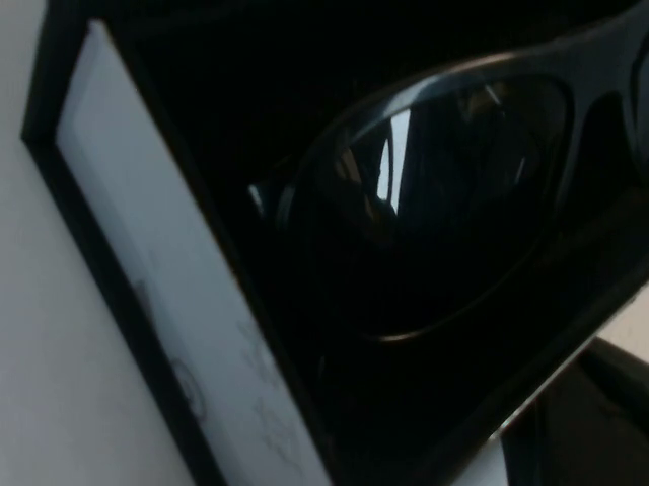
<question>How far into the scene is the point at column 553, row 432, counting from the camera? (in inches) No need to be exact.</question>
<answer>From where the picture was taken, the point at column 553, row 432 is about 3 inches away.</answer>
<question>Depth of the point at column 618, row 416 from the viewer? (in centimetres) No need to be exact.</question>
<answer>The range from the camera to the point at column 618, row 416 is 8 centimetres.</answer>
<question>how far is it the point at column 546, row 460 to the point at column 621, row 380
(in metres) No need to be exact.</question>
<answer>The estimated distance from the point at column 621, row 380 to the point at column 546, row 460 is 0.03 metres.</answer>
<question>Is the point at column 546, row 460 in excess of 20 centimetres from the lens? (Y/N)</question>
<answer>N</answer>
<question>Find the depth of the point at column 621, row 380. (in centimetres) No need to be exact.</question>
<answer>The camera is separated from the point at column 621, row 380 by 9 centimetres.</answer>
